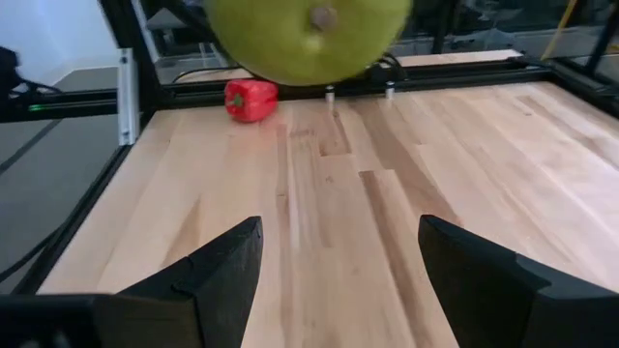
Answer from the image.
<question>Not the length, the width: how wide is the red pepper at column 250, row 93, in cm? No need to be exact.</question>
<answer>8 cm</answer>
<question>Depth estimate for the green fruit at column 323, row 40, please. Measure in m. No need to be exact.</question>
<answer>0.12 m</answer>
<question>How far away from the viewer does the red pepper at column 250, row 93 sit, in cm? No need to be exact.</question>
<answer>47 cm</answer>
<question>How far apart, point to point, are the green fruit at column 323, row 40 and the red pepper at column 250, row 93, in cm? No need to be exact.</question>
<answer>37 cm</answer>
